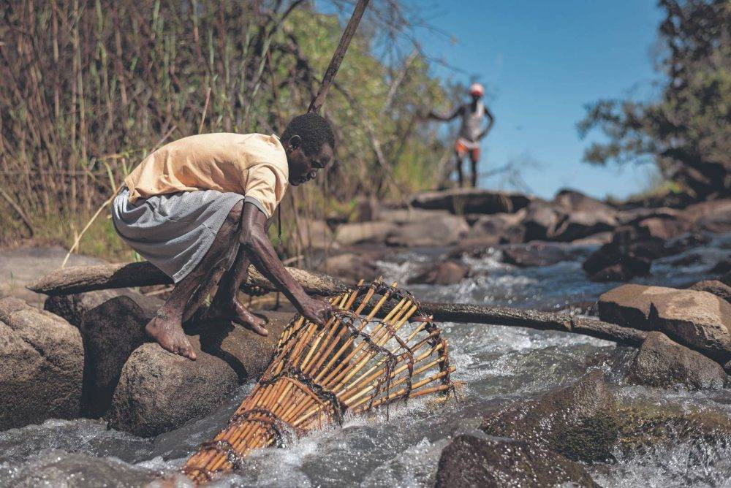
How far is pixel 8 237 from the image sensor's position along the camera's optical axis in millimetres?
5070

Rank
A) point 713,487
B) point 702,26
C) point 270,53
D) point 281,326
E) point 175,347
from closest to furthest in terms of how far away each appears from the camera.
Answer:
point 713,487 → point 175,347 → point 281,326 → point 270,53 → point 702,26

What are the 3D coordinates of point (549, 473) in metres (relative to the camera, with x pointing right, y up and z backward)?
(0.64, -0.79, -2.38)

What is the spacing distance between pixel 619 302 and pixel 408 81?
7.63 meters

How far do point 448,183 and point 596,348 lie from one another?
9146mm

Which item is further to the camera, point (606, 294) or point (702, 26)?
point (702, 26)

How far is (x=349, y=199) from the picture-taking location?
1059cm

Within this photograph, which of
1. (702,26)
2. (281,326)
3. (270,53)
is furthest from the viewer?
(702,26)

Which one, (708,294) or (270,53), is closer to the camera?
(708,294)

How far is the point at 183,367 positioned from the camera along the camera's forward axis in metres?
3.00

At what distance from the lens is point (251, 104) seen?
14.8ft

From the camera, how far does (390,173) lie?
18.0ft

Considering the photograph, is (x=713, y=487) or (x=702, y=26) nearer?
(x=713, y=487)

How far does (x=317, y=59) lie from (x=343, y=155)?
133 cm

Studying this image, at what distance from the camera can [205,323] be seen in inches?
137

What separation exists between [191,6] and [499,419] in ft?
14.3

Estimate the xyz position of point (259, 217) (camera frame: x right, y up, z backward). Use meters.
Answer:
(-0.44, 0.11, -2.85)

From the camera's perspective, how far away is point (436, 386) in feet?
9.93

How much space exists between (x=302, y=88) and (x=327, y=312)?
322 cm

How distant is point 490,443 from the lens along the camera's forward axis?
2.40 m

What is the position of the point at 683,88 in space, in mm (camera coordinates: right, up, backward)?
(4912, 2402, -10633)

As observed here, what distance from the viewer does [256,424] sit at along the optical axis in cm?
255

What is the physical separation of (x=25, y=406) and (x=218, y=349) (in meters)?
0.90
